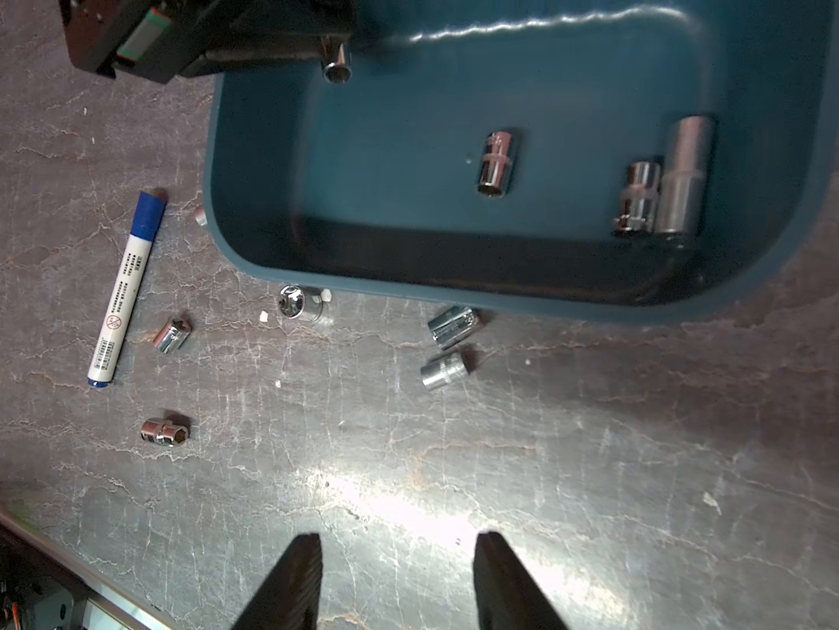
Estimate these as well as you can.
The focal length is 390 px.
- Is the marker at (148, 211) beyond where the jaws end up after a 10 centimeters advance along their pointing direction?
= Yes.
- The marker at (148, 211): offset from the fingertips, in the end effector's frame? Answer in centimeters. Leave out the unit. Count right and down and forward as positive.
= [-18.4, -3.8, 23.3]
